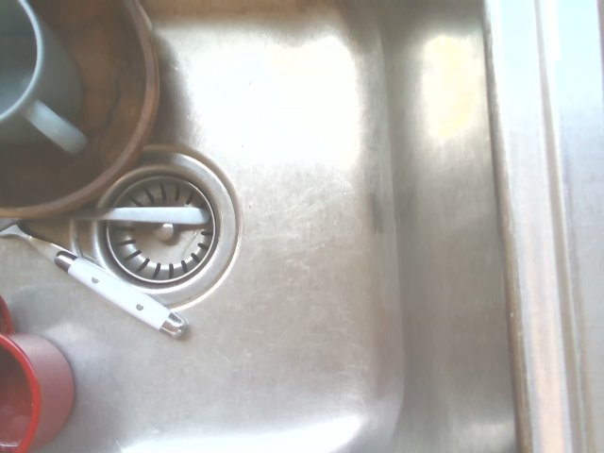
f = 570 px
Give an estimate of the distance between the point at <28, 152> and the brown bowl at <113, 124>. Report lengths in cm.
roughly 6.0 cm
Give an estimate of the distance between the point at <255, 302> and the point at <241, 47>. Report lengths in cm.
roughly 18.0 cm
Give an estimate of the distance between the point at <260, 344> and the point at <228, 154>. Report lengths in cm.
roughly 13.5 cm
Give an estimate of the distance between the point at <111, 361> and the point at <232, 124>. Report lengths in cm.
roughly 18.4 cm
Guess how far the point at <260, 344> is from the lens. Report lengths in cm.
It's 39.6 cm away.
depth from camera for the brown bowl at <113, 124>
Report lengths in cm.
Roughly 39.5 cm.
